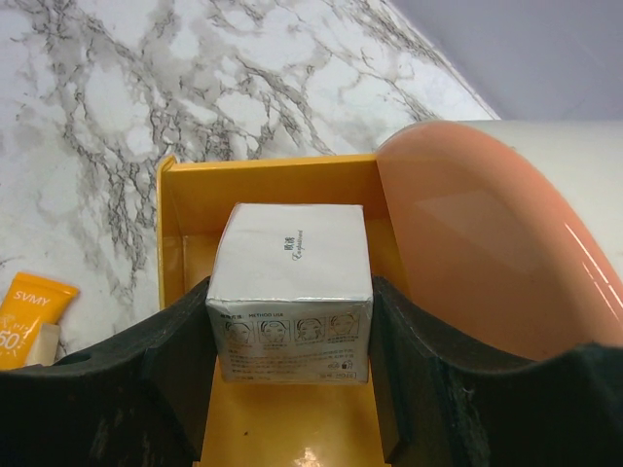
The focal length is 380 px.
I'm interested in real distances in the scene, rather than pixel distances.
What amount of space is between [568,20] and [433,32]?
0.158 meters

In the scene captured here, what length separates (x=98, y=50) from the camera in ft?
1.243

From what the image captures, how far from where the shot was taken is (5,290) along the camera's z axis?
28.6 centimetres

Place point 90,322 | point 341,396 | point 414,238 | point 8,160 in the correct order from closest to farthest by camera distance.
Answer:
point 414,238
point 341,396
point 90,322
point 8,160

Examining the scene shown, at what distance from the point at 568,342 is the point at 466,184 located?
54 mm

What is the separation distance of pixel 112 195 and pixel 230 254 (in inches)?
9.70

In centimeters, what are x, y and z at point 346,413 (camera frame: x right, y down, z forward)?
(1.7, 9.5, 20.3)

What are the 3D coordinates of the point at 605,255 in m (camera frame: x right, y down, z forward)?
(0.066, 0.004, 0.085)

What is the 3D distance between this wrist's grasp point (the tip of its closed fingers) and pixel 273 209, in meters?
0.033

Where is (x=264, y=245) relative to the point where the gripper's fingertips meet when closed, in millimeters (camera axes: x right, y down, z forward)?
(-12, -16, -12)

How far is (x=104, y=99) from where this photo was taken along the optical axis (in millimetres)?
360

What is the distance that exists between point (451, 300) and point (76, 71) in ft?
1.336

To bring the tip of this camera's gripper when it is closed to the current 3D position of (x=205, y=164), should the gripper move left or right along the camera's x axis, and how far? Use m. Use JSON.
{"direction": "left", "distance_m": 0.041}

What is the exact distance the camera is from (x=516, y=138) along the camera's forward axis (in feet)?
0.384

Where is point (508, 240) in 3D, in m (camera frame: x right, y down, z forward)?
(0.053, 0.001, 0.104)

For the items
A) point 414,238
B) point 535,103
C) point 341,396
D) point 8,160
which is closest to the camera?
point 414,238

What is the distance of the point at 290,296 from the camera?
119 millimetres

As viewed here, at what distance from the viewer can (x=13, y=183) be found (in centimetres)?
31.6

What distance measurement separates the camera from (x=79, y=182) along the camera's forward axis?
1.072 ft

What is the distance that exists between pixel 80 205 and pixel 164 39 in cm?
20.2

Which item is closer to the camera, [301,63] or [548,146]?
[548,146]

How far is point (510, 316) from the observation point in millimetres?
103

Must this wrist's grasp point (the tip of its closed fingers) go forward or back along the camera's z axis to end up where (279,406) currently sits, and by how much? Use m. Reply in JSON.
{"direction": "forward", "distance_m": 0.050}

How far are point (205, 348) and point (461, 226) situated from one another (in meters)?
0.086

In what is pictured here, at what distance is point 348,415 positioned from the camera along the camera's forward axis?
0.203 m

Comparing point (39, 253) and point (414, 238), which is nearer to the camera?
point (414, 238)

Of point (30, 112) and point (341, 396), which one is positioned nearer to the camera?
point (341, 396)
